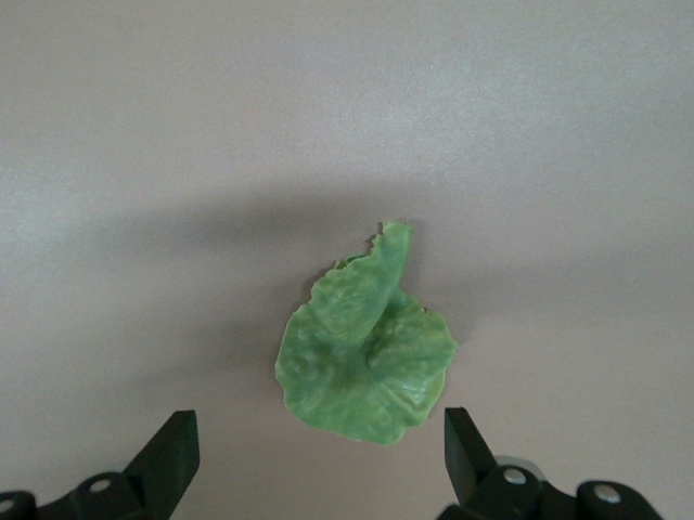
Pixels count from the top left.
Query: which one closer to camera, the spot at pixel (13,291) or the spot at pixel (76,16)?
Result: The spot at pixel (76,16)
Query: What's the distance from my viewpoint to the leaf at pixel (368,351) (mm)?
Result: 260mm
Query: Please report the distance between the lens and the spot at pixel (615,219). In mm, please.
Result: 238mm
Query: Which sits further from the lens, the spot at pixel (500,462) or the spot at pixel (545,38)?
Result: The spot at pixel (500,462)
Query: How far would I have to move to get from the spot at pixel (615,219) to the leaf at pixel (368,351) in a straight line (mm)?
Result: 163mm
